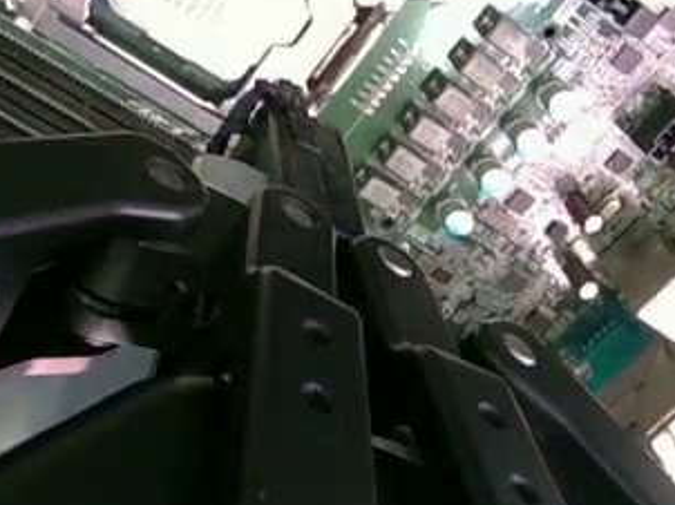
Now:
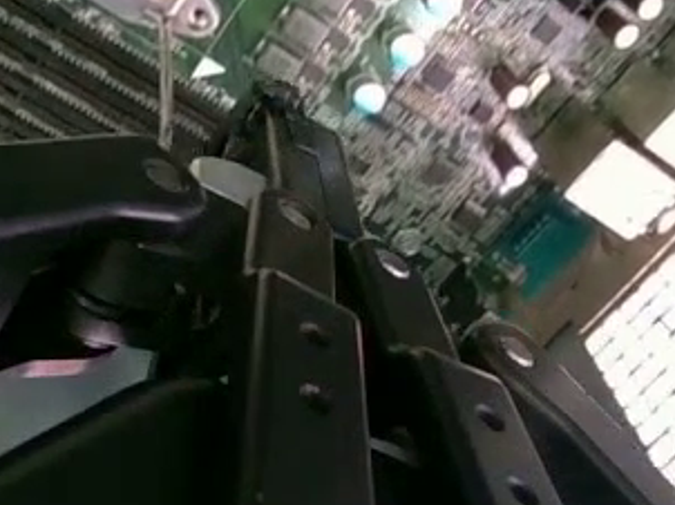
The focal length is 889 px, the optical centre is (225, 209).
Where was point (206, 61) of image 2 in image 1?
hidden
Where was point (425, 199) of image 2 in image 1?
[501, 304]
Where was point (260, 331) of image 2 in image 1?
on the gripper
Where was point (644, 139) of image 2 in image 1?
out of view
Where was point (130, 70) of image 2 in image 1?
hidden
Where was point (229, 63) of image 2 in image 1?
hidden
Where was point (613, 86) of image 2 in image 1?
out of view
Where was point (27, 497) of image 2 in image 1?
on the gripper
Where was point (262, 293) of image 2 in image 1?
on the gripper
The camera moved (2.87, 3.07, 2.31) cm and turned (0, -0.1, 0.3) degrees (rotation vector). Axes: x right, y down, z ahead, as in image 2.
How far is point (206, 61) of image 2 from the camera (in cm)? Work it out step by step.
Same point in image 1: hidden, so can't triangulate
Estimated depth ≈ 22.3 cm
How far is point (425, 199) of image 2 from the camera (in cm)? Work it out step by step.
Same point in image 1: (501, 304)
Lens distortion: small
Corrected for the turn = (501, 304) rotated by (0, 0.1, -0.3) degrees = (503, 303)
Shift in y = 303 − 199 = 104 px
Pixels from centre = 303 − 209 = 94 px
Depth = (focal length × move down − pixels from centre × move ahead) ÷ shift = (889 × 3.07 − 94 × 2.31) ÷ 104 = (2729.23 − 217.14) ÷ 104 = 2512.09 ÷ 104 = 24.2 cm
